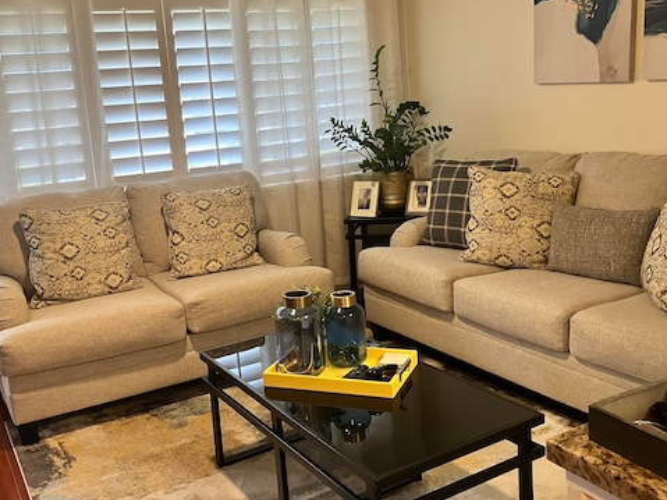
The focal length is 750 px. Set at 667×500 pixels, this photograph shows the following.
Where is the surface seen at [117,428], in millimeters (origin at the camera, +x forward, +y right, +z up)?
(3218, -919, -757)

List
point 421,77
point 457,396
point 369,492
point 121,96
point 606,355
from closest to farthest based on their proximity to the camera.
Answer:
point 369,492, point 457,396, point 606,355, point 121,96, point 421,77

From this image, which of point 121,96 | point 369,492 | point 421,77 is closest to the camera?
point 369,492

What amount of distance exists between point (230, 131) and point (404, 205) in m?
1.11

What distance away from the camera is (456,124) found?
4.64 m

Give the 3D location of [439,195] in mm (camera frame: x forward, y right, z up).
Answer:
(3915, 547, 282)

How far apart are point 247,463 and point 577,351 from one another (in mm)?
1289

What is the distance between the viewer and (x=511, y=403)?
2212mm

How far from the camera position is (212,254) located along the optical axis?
12.4 ft

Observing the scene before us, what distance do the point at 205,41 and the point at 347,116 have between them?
0.99m

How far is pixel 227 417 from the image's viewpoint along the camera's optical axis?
3222 mm

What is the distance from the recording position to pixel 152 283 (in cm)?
373

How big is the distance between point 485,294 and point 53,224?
198 centimetres

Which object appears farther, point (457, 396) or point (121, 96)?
point (121, 96)

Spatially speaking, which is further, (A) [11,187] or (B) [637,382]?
(A) [11,187]

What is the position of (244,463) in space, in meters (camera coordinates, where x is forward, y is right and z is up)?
(2.85, -0.33, -0.79)

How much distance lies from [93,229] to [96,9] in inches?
48.9

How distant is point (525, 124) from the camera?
164 inches

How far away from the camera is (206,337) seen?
3426 millimetres

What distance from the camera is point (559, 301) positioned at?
9.60 ft

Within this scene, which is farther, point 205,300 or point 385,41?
point 385,41

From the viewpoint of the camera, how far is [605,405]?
102 cm

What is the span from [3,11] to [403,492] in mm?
2922
